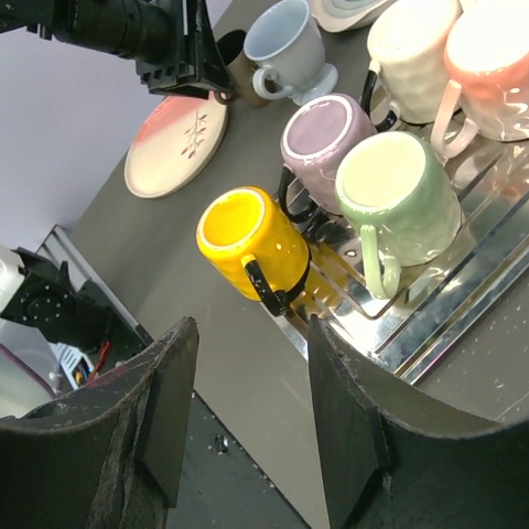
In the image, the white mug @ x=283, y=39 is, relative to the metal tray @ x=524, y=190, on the left.
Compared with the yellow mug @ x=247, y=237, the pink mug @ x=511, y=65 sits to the right in the photo.
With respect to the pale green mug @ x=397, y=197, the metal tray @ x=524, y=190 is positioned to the right in the frame.
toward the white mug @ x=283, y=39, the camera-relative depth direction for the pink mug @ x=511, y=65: farther
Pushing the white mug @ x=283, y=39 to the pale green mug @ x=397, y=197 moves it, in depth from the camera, closer
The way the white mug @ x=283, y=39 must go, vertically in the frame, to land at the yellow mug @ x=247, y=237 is down.
